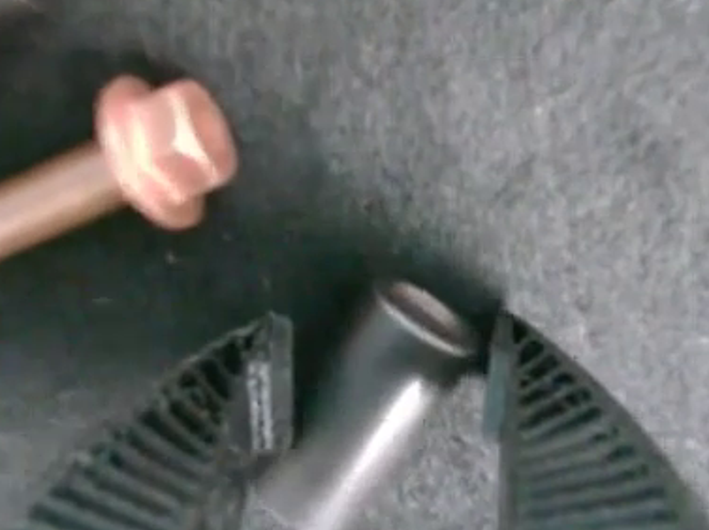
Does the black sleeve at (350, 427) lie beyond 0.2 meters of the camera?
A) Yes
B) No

B

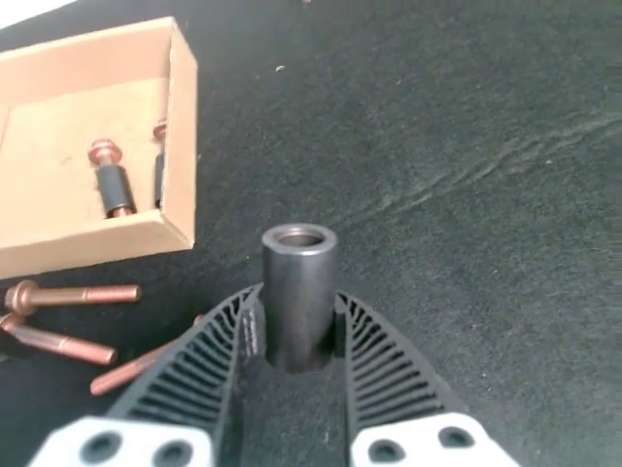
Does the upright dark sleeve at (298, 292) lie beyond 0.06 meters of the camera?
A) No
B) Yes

B

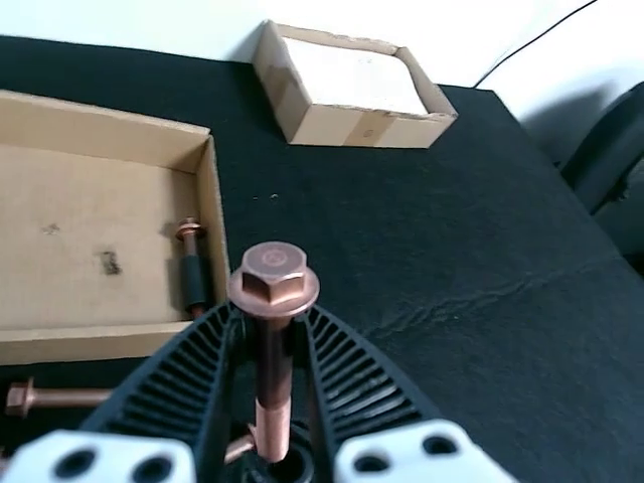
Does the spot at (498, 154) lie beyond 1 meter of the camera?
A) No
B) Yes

A

